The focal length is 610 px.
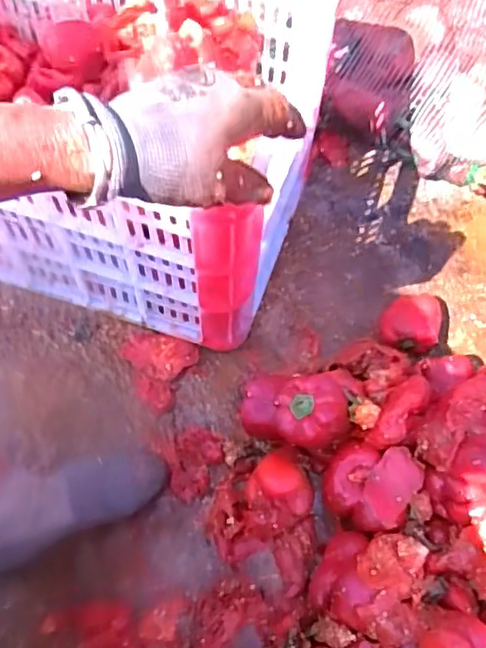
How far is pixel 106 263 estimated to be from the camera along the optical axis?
28.78 inches

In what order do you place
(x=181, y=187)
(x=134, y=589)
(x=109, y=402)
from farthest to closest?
(x=109, y=402) → (x=134, y=589) → (x=181, y=187)

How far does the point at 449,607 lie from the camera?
60.1 centimetres

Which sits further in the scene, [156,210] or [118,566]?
[118,566]

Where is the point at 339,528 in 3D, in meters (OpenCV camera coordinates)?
(0.110, 0.234, 0.660)

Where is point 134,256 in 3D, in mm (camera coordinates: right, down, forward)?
(-120, -67, 700)

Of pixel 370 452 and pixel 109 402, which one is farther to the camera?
pixel 109 402

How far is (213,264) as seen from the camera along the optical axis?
0.651 meters

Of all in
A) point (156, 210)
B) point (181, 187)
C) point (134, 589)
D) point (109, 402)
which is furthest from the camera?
point (109, 402)

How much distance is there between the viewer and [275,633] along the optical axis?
62.9 cm

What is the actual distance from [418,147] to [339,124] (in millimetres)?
127

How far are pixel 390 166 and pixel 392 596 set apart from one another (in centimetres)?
63.6

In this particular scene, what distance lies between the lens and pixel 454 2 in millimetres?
933

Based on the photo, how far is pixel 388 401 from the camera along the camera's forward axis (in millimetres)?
682

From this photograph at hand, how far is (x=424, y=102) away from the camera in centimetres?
90.0

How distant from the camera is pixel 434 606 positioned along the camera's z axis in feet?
1.961

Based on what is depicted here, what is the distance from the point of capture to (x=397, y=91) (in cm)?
90.4

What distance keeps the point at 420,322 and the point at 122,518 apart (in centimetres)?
44.5

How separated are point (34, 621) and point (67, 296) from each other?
0.412 m

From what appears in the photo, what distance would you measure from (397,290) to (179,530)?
0.443m

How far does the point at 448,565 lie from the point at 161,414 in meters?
0.382

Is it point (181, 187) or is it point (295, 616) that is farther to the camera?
point (295, 616)

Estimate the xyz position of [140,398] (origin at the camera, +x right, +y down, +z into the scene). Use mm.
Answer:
(-133, 102, 783)
